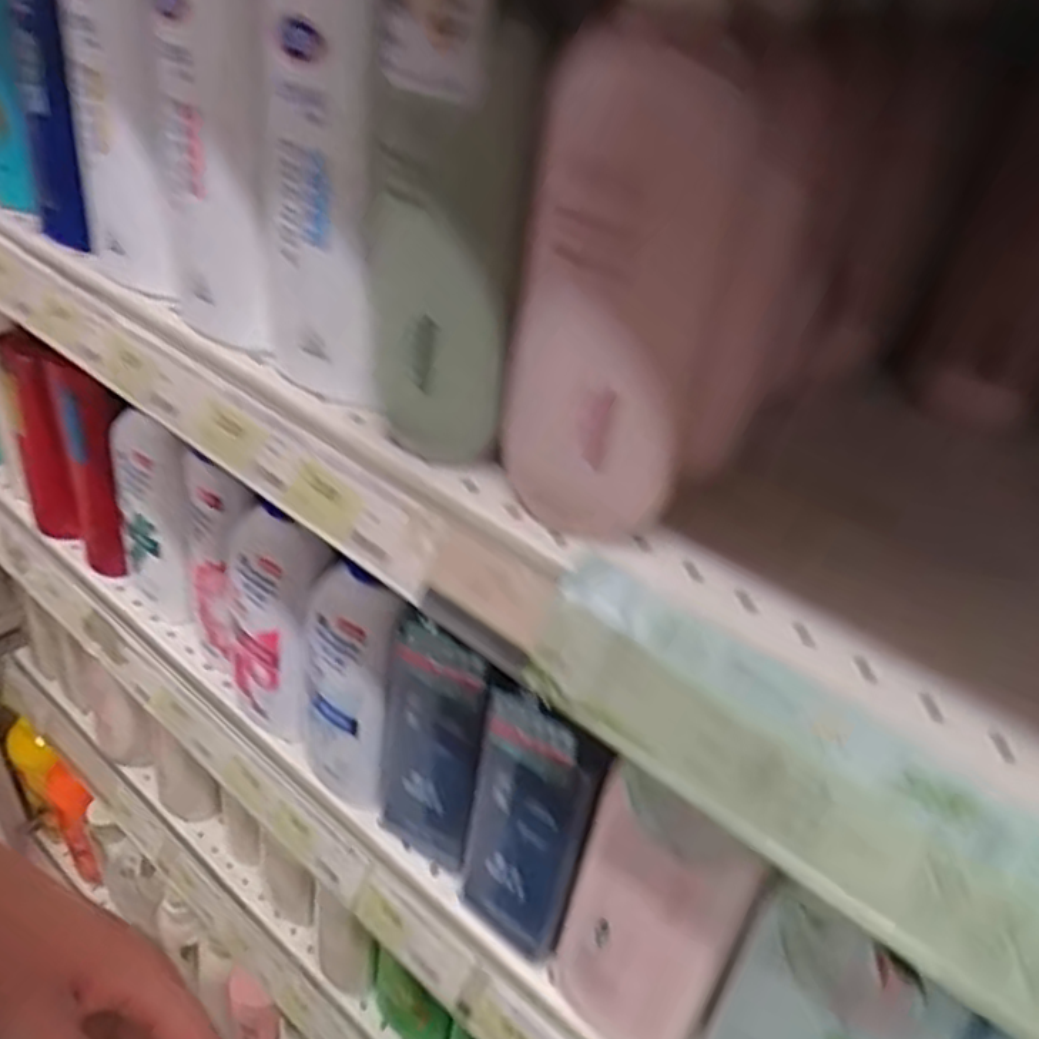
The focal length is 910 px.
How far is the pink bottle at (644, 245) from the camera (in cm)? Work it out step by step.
Endpoints: (667, 37), (556, 531)
Physical size ≈ 18.5 cm
Apparent size = √((667 - 556)² + (531 - 37)²) = 506 px
Depth = focal length × physical size / apparent size = 910 × 18.5 / 506 = 33.3 cm
